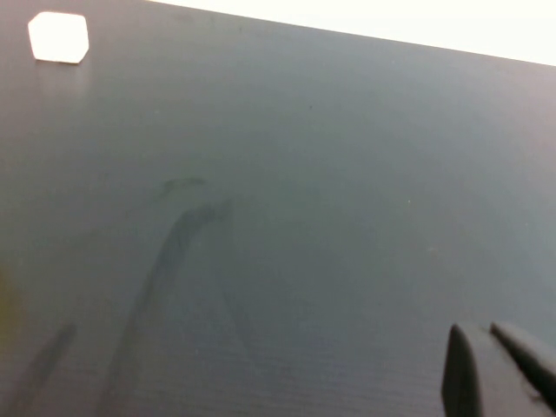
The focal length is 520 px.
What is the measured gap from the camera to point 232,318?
24.6 cm

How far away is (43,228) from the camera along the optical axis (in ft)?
0.900

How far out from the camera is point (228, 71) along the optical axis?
44.6cm

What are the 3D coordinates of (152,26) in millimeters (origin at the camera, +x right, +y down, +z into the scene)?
(-111, -176, 494)

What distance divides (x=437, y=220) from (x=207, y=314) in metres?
0.163

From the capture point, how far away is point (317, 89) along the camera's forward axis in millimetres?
445

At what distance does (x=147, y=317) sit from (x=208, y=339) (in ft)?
0.099

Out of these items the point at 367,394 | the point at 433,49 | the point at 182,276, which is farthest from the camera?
the point at 433,49

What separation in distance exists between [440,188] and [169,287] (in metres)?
0.201

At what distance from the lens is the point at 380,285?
0.276 metres

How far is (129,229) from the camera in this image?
0.283 meters

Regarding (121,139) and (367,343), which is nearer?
(367,343)

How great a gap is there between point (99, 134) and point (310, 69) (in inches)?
8.19

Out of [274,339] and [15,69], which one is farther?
[15,69]

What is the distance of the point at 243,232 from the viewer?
0.965ft

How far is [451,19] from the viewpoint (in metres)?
0.558

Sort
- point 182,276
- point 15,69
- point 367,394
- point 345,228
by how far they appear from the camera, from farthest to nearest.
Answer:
point 15,69
point 345,228
point 182,276
point 367,394

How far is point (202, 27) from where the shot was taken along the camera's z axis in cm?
51.1

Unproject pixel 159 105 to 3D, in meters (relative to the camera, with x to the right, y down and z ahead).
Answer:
(-0.082, -0.080, 0.388)

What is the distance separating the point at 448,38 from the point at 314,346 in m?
0.446

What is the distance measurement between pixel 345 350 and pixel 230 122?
20.5cm

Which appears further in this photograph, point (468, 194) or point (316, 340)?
point (468, 194)

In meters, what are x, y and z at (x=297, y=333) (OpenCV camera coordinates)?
(0.012, 0.055, 0.244)
